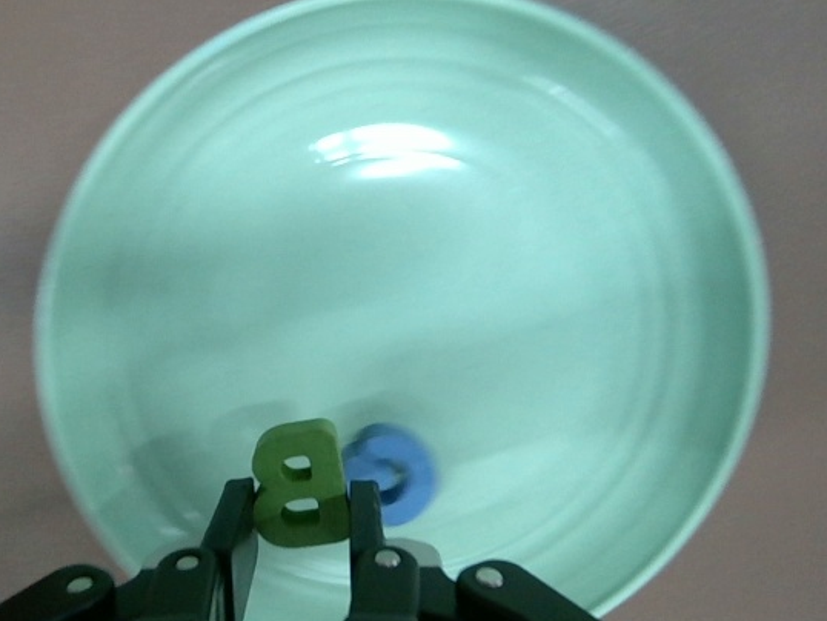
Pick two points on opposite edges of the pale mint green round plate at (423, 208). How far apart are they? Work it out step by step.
Actual span ~ 18.8 cm
Opposite edges: (48, 256), (768, 320)
Span in pixels = sqrt((768 - 48)**2 + (320 - 256)**2) = 723 px
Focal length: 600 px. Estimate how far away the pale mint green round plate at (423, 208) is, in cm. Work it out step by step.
Depth = focal length * actual span / span in pixels = 600 * 18.8 / 723 = 15.6 cm
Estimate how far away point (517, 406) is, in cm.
18.6
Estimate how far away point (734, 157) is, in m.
0.175
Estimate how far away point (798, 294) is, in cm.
18.4
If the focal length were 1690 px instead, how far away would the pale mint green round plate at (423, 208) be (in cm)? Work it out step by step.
Depth = focal length * actual span / span in pixels = 1690 * 18.8 / 723 = 43.9 cm
